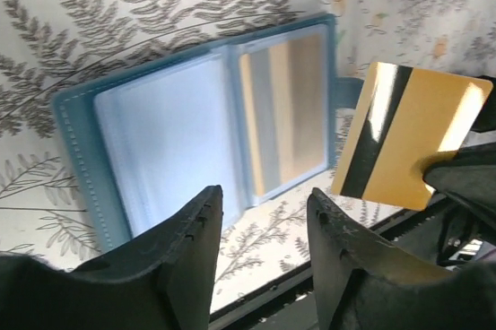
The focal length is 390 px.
Between the small blue card holder at (91,153) and the image centre, which has the larger pixel x-coordinate, the object or the centre?
The centre.

Which half, bottom or top, does the tan-gold credit card at (421,104) occupy after the frame is given a three-quarter turn anticlockwise?
Bottom.

